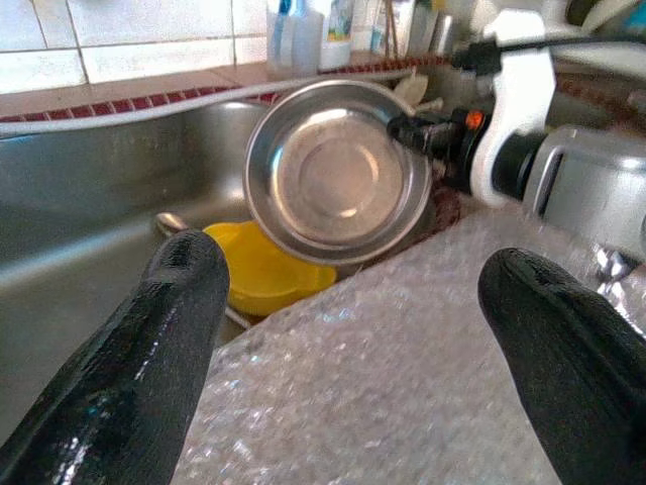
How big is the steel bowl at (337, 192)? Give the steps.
True size ≈ 16.0 cm
Opposite edges: (337, 80), (337, 265)
Apparent size = 265 - 80 = 185 px
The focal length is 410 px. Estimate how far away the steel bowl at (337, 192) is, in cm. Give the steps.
Distance = focal length · true size / apparent size = 410 · 16.0 / 185 = 35.5 cm
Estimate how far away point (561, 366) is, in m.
0.07
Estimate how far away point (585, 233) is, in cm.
22.9
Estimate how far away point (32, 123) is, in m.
0.36
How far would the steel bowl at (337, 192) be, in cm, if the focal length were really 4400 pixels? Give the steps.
Distance = focal length · true size / apparent size = 4400 · 16.0 / 185 = 380.5 cm
